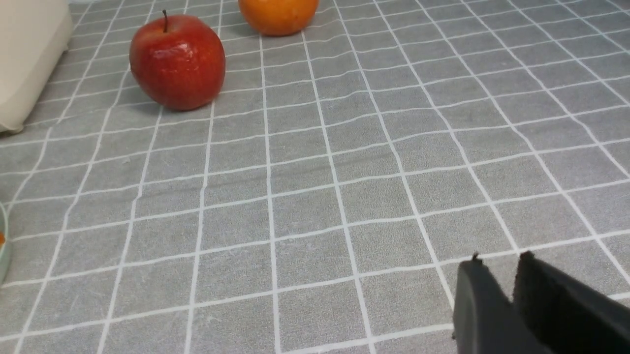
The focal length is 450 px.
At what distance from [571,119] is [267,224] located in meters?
0.250

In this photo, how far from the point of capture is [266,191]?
1.088ft

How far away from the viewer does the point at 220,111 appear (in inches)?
16.53

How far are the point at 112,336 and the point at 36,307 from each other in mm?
61

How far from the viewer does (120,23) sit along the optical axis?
1.983 ft

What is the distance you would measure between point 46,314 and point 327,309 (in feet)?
0.561

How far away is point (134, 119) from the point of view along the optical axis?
0.425m

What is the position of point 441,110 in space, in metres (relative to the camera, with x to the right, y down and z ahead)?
(0.100, -0.063, 0.381)

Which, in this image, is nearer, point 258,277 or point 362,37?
point 258,277

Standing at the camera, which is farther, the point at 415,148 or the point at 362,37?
the point at 362,37

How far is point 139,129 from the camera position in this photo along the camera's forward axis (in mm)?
411

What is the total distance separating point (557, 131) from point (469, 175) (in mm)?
86

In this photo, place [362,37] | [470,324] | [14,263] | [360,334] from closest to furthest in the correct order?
[470,324]
[360,334]
[14,263]
[362,37]

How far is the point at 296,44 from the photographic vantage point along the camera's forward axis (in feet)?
1.656

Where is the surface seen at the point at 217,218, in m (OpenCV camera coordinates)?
(-0.076, 0.023, 0.317)

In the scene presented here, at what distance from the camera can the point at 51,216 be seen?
335 mm

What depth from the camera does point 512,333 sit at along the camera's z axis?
8.2cm

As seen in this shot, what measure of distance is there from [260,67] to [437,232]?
281mm

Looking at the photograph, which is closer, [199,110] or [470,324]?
[470,324]

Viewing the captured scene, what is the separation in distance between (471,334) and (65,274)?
0.288 metres

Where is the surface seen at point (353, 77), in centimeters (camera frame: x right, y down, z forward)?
(2.8, -10.6, 43.8)

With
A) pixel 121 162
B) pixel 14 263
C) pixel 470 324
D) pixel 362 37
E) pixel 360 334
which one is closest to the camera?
pixel 470 324

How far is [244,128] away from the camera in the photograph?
0.396 m
